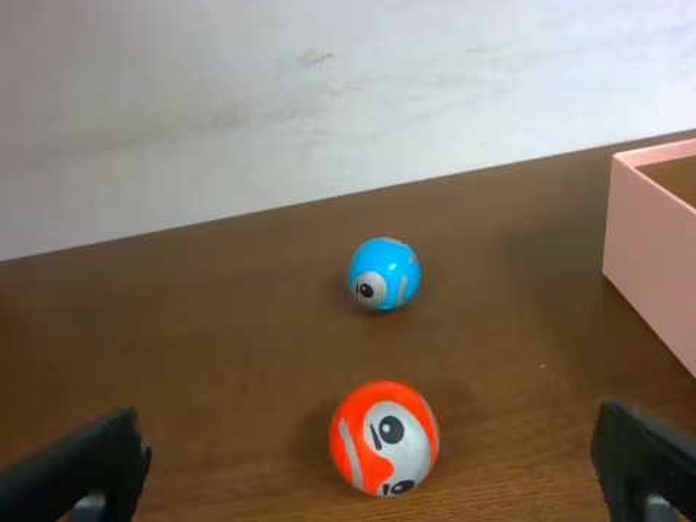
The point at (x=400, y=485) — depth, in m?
0.227m

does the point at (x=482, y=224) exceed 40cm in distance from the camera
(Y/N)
Y

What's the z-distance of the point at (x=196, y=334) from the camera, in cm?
42.5cm

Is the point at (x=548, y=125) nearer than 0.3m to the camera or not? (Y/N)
N

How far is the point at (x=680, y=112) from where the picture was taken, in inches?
22.3in

